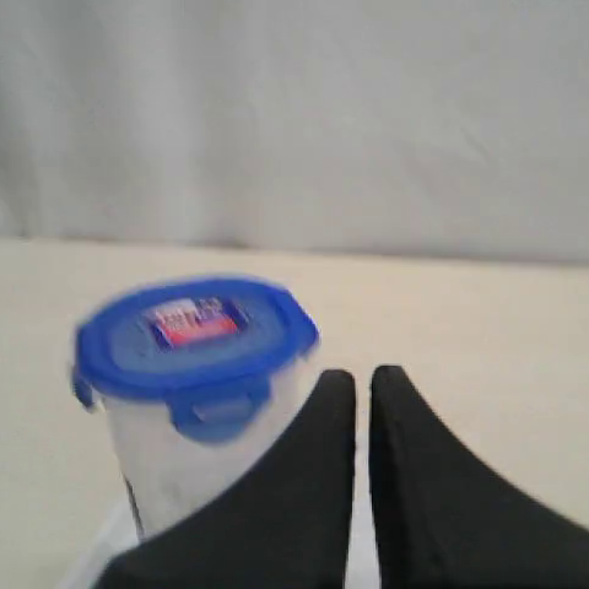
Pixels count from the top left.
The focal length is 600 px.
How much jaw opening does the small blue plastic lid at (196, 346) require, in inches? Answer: That'd be about 2.8 in.
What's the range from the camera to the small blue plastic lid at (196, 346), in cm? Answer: The small blue plastic lid at (196, 346) sits about 21.1 cm away.
